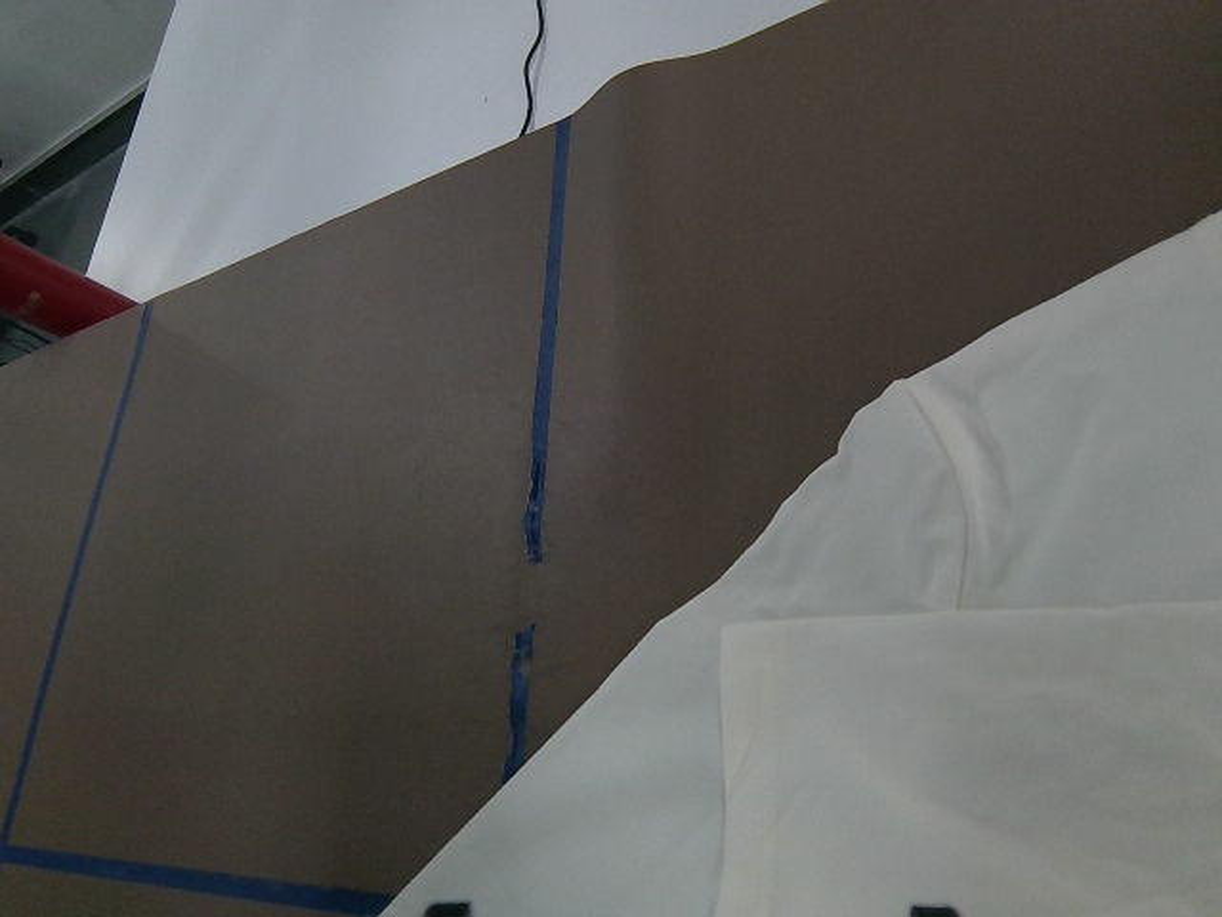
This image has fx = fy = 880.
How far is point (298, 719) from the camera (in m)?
0.445
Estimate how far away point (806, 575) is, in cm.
32.4
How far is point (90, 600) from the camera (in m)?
0.594
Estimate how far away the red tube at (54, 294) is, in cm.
83.9
